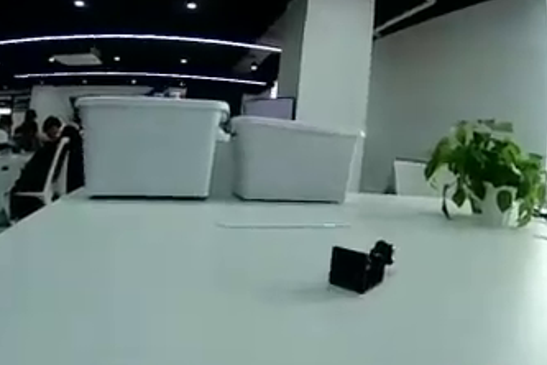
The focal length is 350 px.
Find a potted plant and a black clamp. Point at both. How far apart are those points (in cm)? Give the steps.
Potted plant: at (503, 180), depth ≈ 91.0 cm
Black clamp: at (357, 272), depth ≈ 40.7 cm
Difference in the image plane ≈ 52.9 cm
Depth difference = 91.0 - 40.7 = 50.3 cm
Distance = sqrt(difference in the image plane^2 + depth difference^2) = sqrt(52.9^2 + 50.3^2) = 73.0 cm
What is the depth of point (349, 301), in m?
0.381
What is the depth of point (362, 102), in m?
3.299
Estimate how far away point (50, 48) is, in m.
3.876
